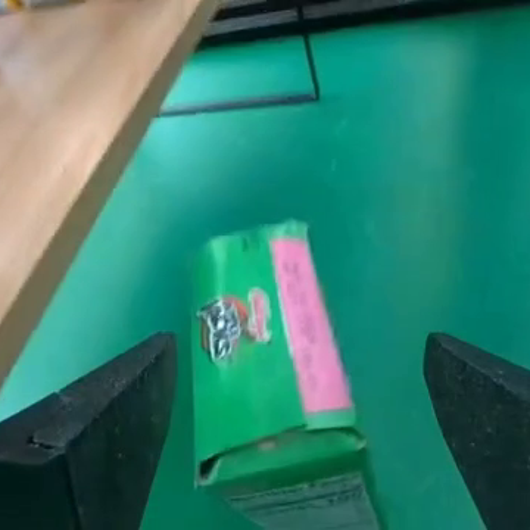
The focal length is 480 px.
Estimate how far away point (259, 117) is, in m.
0.399
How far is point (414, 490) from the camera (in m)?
0.203
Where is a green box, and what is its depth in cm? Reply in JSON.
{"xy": [278, 436], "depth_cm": 10.8}
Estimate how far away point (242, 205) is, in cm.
34.1
